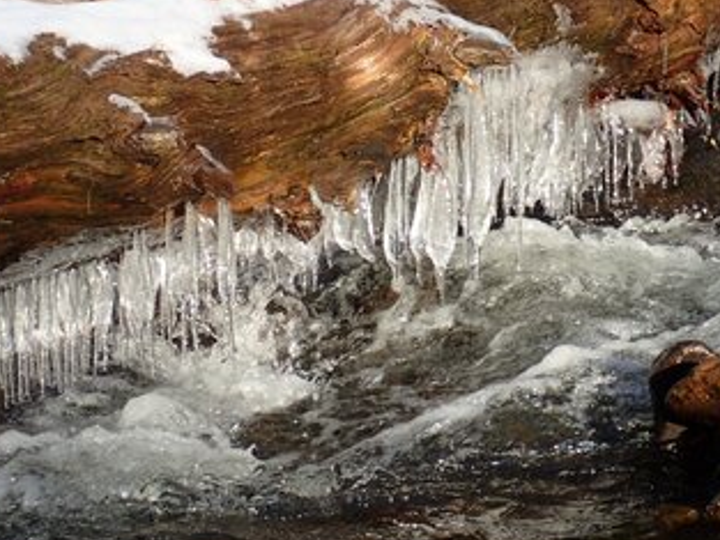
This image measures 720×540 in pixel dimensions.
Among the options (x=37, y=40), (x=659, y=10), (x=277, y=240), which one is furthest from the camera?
(x=659, y=10)

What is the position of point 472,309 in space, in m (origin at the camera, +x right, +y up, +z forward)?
(0.55, -0.19, 7.91)

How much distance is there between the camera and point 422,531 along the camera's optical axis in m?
5.72

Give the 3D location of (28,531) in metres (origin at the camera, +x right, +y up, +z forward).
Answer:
(-1.18, -0.93, 5.87)

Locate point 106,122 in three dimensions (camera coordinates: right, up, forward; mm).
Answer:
(-846, 493, 5469)

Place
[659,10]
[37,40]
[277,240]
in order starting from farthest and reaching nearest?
[659,10] → [277,240] → [37,40]

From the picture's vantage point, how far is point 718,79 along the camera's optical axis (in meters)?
9.06

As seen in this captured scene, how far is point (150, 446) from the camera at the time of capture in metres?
6.59

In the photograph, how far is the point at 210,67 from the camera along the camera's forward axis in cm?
577

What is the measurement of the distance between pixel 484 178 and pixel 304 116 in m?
1.27

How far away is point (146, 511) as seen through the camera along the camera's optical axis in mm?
6025

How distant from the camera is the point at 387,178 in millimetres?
6869

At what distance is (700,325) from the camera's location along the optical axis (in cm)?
740

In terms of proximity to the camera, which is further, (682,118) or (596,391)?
(682,118)

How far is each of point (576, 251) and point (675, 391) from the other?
89.0 inches

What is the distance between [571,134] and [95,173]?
10.3 feet

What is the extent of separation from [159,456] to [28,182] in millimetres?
1554

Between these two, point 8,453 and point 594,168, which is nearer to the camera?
point 8,453

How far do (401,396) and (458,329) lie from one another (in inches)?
29.0

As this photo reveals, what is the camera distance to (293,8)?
6.09 metres

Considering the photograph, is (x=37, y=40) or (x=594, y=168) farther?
(x=594, y=168)

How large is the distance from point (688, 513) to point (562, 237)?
3069 mm

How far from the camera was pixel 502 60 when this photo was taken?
678cm
